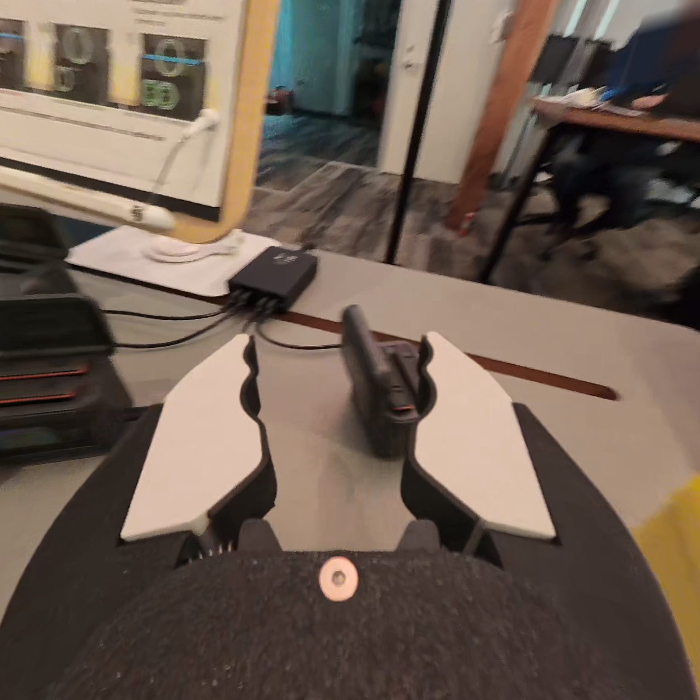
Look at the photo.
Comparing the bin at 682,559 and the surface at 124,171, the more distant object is the surface at 124,171.
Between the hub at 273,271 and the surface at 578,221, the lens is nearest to the hub at 273,271.
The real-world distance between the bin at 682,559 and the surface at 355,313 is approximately 0.205 m.
